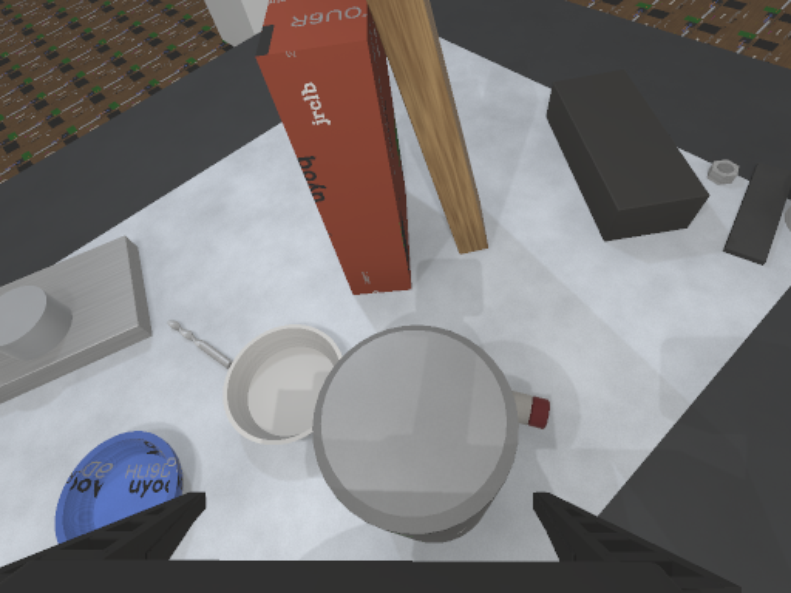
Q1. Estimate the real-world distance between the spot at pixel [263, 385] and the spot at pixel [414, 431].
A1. 0.171 metres.

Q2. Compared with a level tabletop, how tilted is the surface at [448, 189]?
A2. 90 degrees.

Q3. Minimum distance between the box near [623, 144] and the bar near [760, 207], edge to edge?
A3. 0.025 metres.

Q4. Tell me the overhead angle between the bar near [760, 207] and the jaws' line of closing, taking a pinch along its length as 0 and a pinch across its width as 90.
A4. 56 degrees.

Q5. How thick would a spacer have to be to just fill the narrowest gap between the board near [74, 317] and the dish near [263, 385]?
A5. 0.082 metres.

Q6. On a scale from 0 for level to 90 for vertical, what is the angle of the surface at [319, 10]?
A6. 0 degrees.

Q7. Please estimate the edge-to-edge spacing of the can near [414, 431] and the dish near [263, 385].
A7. 0.030 metres.

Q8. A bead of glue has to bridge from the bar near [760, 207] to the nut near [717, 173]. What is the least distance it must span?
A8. 0.010 metres.

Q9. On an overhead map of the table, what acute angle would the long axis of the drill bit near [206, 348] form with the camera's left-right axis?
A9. 34 degrees.

